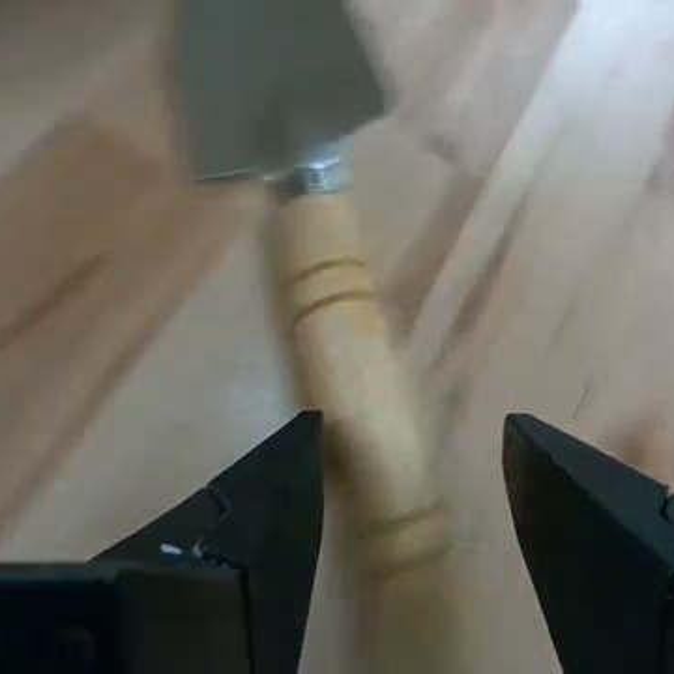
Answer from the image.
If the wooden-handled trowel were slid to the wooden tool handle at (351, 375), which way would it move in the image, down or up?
down

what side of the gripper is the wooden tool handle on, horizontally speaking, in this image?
left

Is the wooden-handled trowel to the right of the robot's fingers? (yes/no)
no

